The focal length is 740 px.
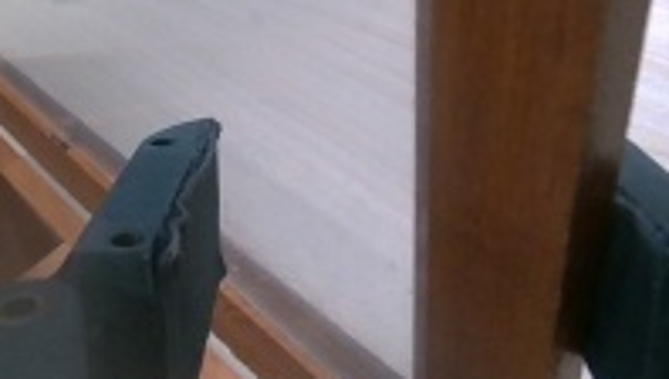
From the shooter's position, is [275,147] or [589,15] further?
[275,147]

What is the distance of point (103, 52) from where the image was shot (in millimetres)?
160

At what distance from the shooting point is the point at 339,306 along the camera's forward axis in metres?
0.102

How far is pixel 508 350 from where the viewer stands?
0.079 meters

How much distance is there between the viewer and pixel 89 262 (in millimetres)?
68

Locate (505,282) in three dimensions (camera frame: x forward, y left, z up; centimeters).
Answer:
(7.5, -1.7, -0.9)

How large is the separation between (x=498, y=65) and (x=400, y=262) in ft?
0.101

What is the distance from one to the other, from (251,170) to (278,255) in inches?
0.59

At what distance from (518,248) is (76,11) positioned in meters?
0.128

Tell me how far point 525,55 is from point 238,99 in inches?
1.98

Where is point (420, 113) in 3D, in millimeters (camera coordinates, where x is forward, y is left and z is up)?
(74, -9, 8)

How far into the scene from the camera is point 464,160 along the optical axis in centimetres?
7.2

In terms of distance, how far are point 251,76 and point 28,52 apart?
129 mm

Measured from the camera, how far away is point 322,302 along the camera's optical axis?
0.351 feet

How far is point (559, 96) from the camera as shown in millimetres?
61

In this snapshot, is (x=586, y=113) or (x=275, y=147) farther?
(x=275, y=147)

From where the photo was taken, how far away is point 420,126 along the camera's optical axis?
7.5 centimetres

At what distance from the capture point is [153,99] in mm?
142

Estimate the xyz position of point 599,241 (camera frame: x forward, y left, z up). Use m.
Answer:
(0.074, -0.026, -0.005)

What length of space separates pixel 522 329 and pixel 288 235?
41mm
